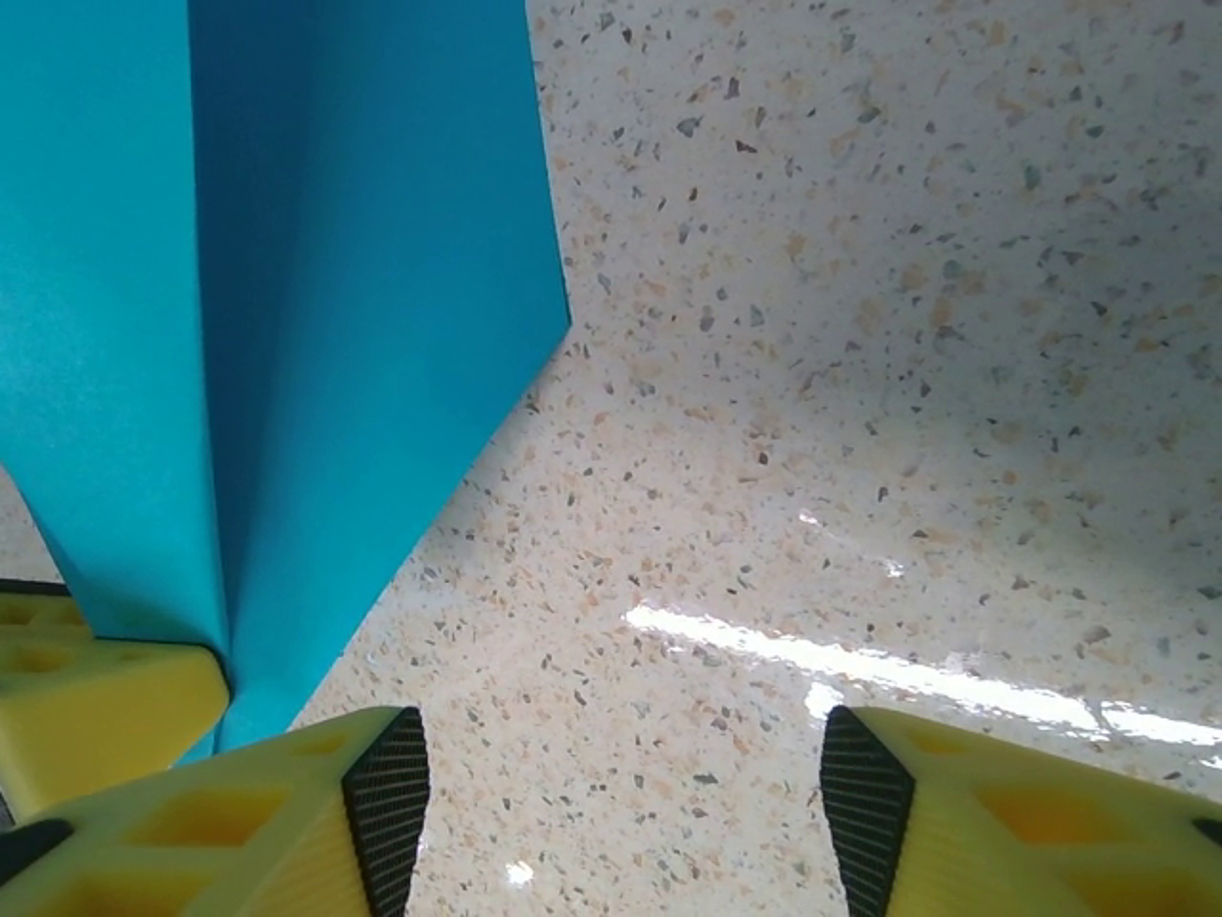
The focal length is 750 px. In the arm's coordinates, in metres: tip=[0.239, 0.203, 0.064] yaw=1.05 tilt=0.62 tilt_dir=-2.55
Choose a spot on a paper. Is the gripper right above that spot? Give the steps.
Paper: pixel (287, 287)
Going straight down, the gripper lands at: (793, 595)
Offset right in the image ≈ -0.074 m
Offset up in the image ≈ 0.058 m
Image right, in the arm's axes = (cos(yaw), sin(yaw)) = (cos(1.05), sin(1.05)) = (0.498, 0.867)
Image up, in the arm's axes = (-sin(yaw), cos(yaw)) = (-0.867, 0.498)
Move = offset right × image right + offset up × image up = -0.074 × (0.498, 0.867) + 0.058 × (-0.867, 0.498) = (-0.087, -0.035) m
Target = tip + move = (0.239, 0.203) + (-0.087, -0.035) = (0.152, 0.168) m
Length of the move = √((-0.087)² + (-0.035)²) = 0.094 m
Lined up (within 0.02 m)? 0.094 ≥ 0.02, so no
